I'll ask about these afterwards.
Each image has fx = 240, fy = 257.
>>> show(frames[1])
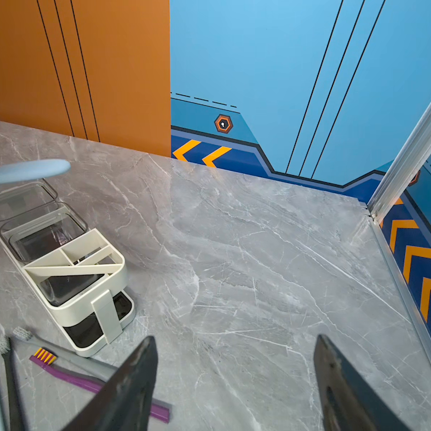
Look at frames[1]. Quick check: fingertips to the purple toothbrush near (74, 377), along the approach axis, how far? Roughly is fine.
4in.
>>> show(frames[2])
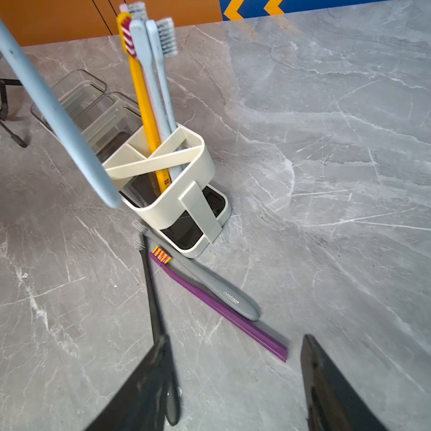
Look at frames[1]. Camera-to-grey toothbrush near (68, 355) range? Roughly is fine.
12in.
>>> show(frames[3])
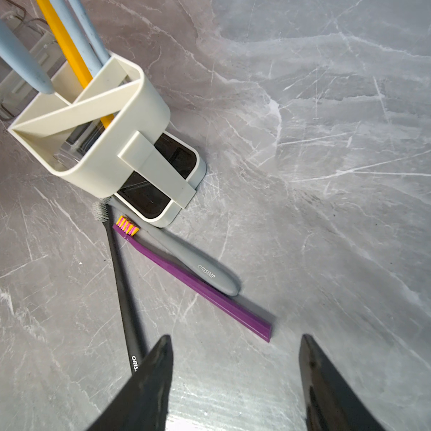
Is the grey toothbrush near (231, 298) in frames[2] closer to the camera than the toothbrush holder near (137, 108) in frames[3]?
No.
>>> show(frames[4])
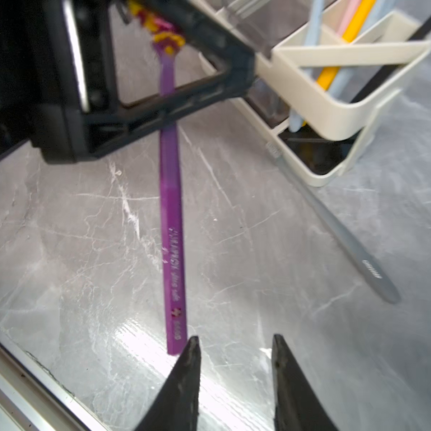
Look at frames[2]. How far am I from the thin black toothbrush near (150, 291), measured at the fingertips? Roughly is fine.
8in.
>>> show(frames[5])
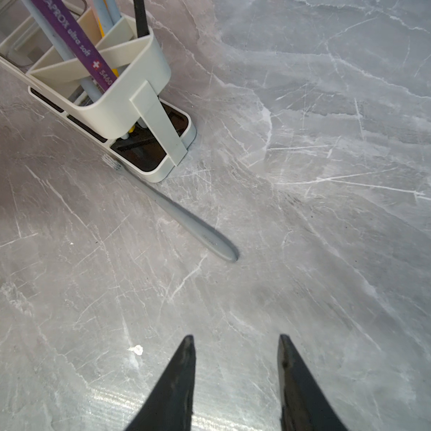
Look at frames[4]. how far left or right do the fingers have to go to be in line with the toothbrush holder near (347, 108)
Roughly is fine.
Right by 3in.
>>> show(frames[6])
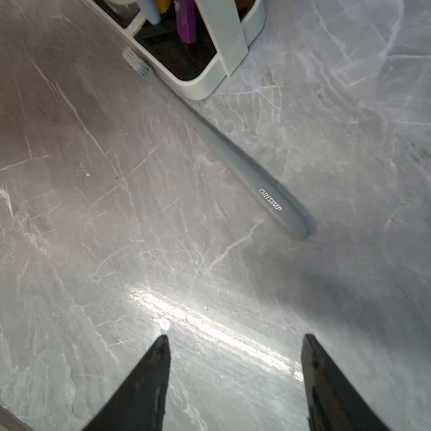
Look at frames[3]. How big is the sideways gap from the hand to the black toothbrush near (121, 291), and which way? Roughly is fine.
Left by 4in.
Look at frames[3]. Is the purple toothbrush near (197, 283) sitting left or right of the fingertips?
Left.
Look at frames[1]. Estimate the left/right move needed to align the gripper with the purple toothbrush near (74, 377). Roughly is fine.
Left by 7in.
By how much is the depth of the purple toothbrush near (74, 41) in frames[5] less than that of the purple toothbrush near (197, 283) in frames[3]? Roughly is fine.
2in.
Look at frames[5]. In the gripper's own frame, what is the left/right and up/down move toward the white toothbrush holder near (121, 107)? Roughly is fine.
Left by 3in / up by 3in.
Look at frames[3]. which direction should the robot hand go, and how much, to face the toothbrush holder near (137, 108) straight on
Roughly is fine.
Left by 2in / up by 3in.
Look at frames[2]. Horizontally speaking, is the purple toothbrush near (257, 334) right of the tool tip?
Yes.
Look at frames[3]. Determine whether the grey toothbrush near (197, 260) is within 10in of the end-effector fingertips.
Yes.
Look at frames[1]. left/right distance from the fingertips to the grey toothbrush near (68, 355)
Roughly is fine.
Left by 8in.
